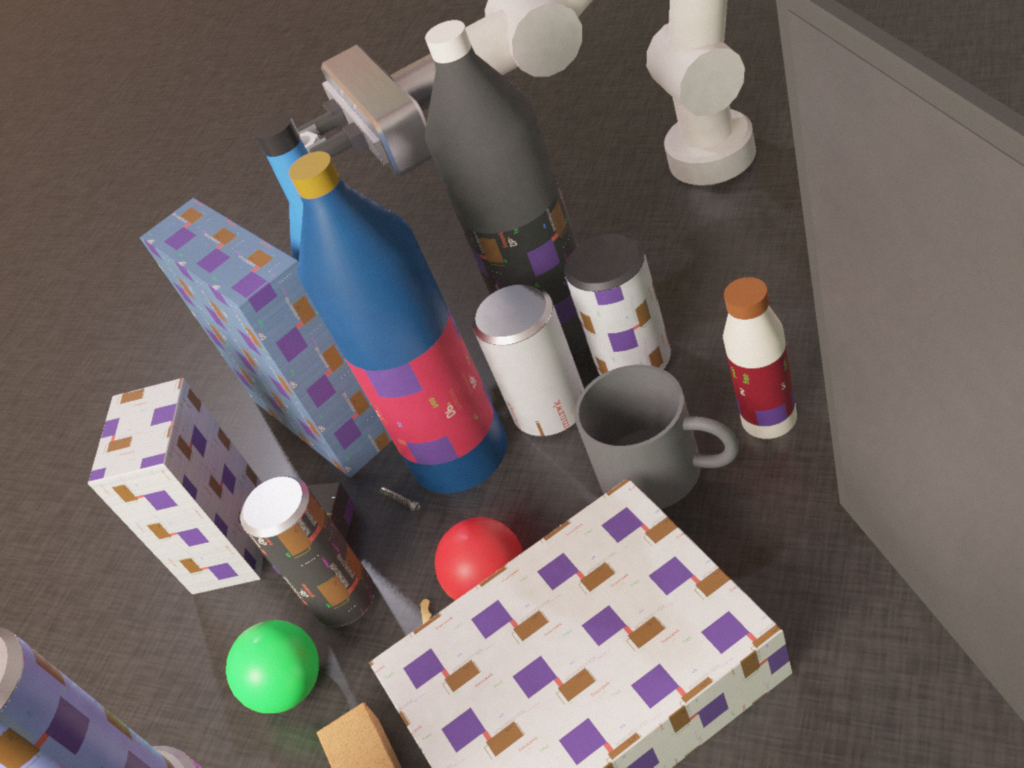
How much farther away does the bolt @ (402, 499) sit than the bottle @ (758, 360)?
4.9 inches

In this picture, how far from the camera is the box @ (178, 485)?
32.1 inches

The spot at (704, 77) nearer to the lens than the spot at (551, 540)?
No

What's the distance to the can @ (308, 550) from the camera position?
30.7 inches

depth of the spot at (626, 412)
34.4 inches

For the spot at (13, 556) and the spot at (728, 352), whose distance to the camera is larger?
The spot at (13, 556)

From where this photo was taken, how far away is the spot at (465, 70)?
31.5 inches

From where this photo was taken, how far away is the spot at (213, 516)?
33.6 inches

